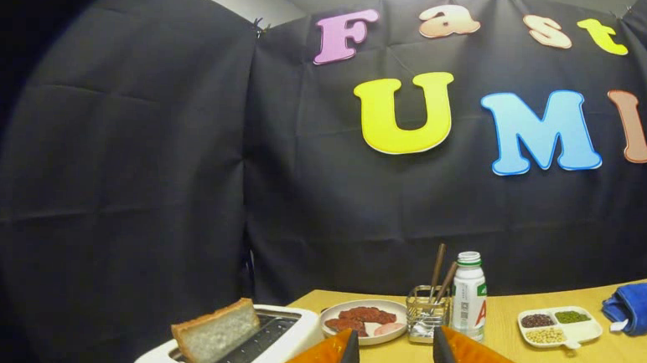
[request] What's the length of the vector from the white divided tray at column 560, row 327 to the shallow round dish at column 364, row 319? Give it in inches.
[reply] 15.9
[request] From this vantage point, how far off is the shallow round dish at column 364, row 319? Give it in inches.
[reply] 19.8
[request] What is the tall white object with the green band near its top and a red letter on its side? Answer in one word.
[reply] Bottle
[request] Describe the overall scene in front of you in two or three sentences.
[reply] I am facing a light wooden table set with several food-related items in front of a black cloth backdrop with big colorful letters on it. On the table are a white appliance with a slice of bread, a plate of reddish food, a wire holder, a bottle, a sectioned dish of small foods and a blue cloth. The orange and black tips of my gripper show at the bottom of the view.
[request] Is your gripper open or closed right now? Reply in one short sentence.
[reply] My gripper is open.
